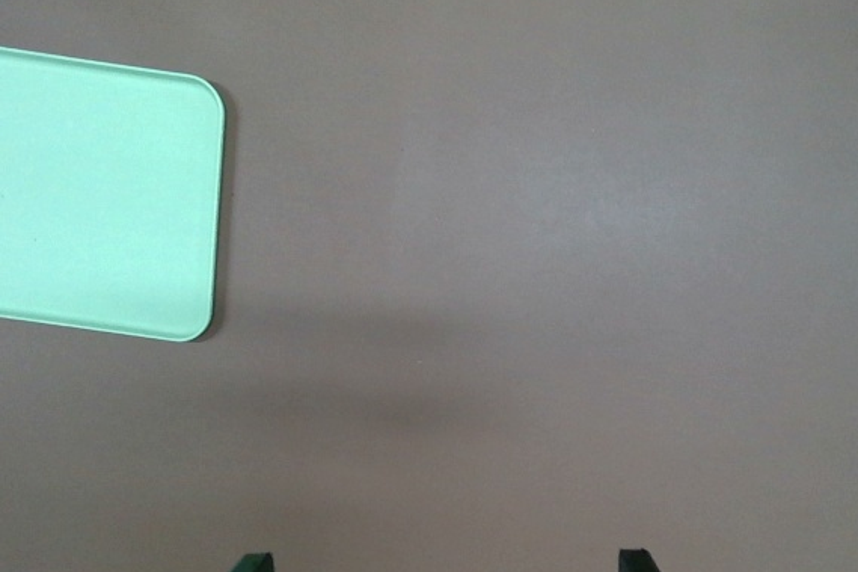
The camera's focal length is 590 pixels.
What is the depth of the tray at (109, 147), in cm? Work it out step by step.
Real size ≈ 26.5 cm
Edge pixels: (97, 329), (113, 66)
Size in the image = √((113 − 97)² + (329 − 66)²) = 263 px
Distance from the camera = focal length × real size ÷ size in the image = 590 × 26.5 ÷ 263 = 59.4 cm
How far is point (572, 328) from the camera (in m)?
0.60
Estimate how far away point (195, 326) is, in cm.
60.7
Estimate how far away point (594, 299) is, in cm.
59.8
